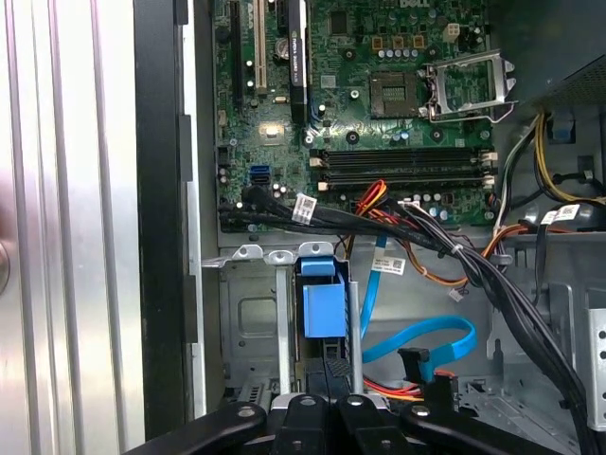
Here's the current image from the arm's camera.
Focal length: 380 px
The camera's distance to the disk at (x=324, y=307) comes out to 0.19 m.
The spot at pixel (x=62, y=223) is at a depth of 0.35 m.
The spot at pixel (x=482, y=361) lies at roughly 0.35 m from the camera.
Seen from the camera, the spot at pixel (x=54, y=393) lies at a depth of 0.34 m.
From the camera's viewpoint, the farther of the spot at pixel (x=558, y=285) and the spot at pixel (x=336, y=87) is the spot at pixel (x=336, y=87).
